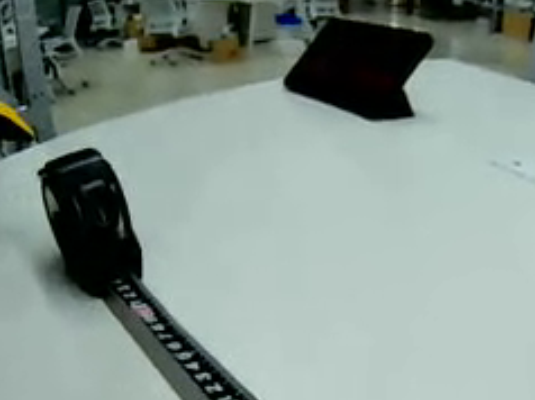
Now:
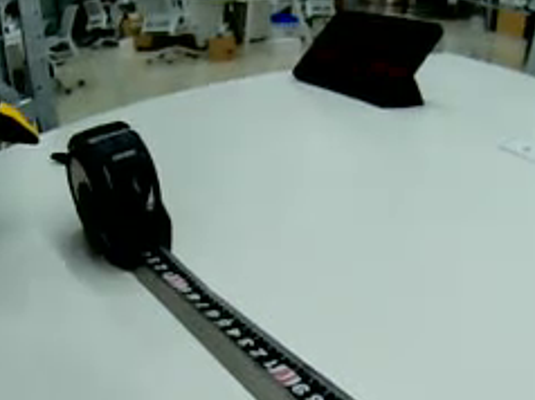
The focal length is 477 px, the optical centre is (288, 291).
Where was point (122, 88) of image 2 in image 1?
[125, 90]
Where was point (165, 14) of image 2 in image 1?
[168, 16]
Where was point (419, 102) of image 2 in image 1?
[409, 114]
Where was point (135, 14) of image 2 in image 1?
[139, 15]
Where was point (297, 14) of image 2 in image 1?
[301, 16]
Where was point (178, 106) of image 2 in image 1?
[161, 123]
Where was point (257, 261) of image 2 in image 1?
[224, 289]
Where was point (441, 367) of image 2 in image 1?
out of view
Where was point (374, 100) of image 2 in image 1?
[363, 112]
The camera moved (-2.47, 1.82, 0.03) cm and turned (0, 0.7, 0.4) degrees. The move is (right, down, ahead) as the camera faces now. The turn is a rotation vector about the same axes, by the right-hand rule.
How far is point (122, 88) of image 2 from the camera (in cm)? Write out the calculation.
In image 1: (125, 90)
Lens distortion: too large to triangulate
Estimated depth ~ 320.8 cm
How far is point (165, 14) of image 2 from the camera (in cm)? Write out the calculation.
In image 1: (168, 16)
Lens distortion: too large to triangulate
Estimated depth ~ 411.4 cm
